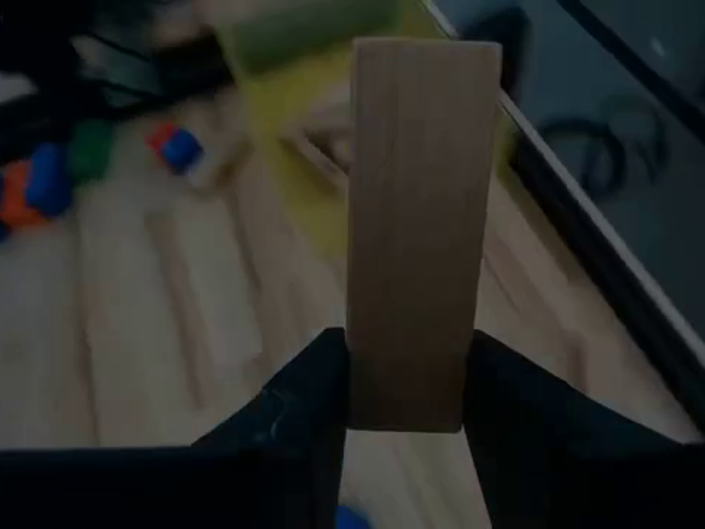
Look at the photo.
From where the camera sits, does the tan wooden block at (422,234) lie nearer than the spot at pixel (301,257)? Return a boolean.
True
At what distance from the camera does the spot at pixel (529,475) appear? A rough figure will do. Tell me briefly.
The spot at pixel (529,475) is at a depth of 3 inches.
distance camera the spot at pixel (392,90)
A rough figure will do. Tell me briefly.
The spot at pixel (392,90) lies at roughly 3 inches from the camera.
From this vantage point, how far off is the spot at pixel (96,212)? A rough figure will do. Tell me briefly.
In this image, the depth of the spot at pixel (96,212) is roughly 18 inches.
